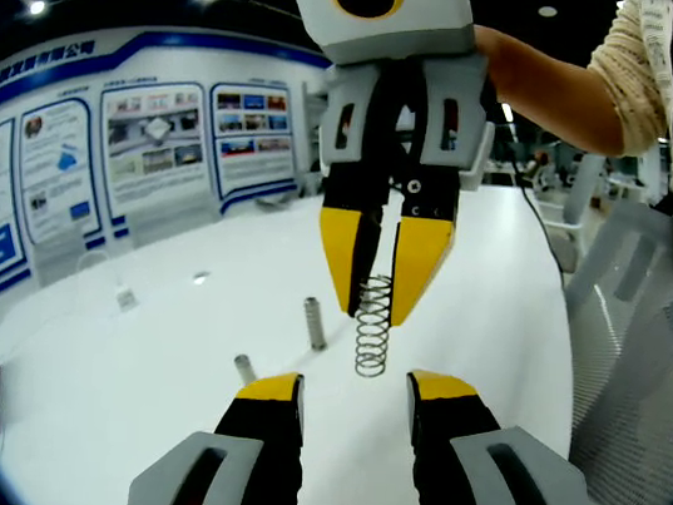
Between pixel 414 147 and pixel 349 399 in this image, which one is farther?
pixel 349 399

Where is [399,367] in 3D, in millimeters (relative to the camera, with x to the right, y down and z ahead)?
(56, 105, 222)

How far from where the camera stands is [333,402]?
7.55 inches

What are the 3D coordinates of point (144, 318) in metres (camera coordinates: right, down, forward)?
(-0.304, 0.105, 0.331)

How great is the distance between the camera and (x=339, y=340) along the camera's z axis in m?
0.272

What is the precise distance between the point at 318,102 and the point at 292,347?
3244 millimetres

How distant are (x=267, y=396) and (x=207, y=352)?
224 mm

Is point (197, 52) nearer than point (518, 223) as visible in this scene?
No

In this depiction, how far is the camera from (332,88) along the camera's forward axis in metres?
0.123

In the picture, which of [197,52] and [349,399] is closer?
[349,399]

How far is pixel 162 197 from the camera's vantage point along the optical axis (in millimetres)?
1747

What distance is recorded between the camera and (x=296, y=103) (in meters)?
2.612

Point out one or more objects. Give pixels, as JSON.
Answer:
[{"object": "spring", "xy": [371, 332]}]

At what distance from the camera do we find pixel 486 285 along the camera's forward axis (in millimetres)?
338

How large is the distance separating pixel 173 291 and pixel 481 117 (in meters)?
0.508

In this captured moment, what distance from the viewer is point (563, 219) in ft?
3.120

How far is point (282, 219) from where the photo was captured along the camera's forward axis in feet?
3.004

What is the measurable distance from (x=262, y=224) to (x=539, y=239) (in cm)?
82.4
